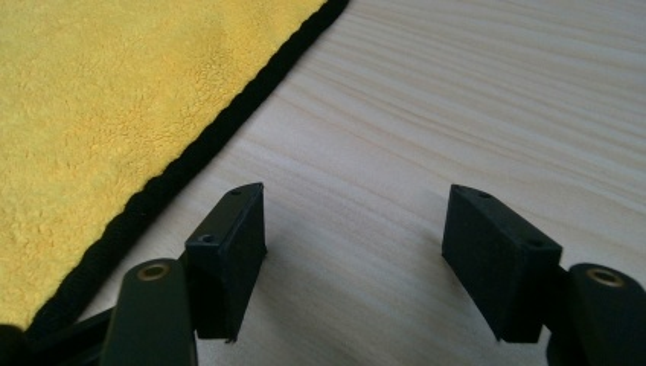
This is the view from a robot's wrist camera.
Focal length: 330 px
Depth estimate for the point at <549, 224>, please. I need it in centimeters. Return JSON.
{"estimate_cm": 11.3}
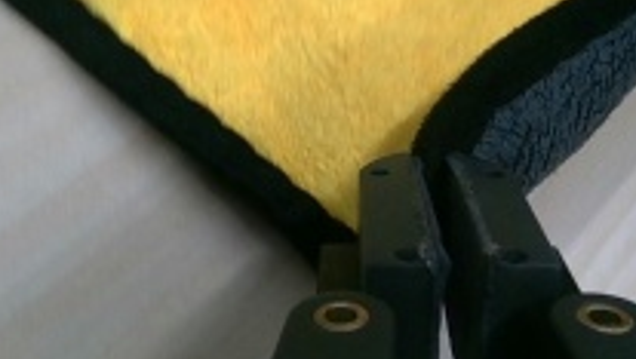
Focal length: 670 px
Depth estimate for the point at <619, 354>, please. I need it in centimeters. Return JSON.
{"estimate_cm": 6.2}
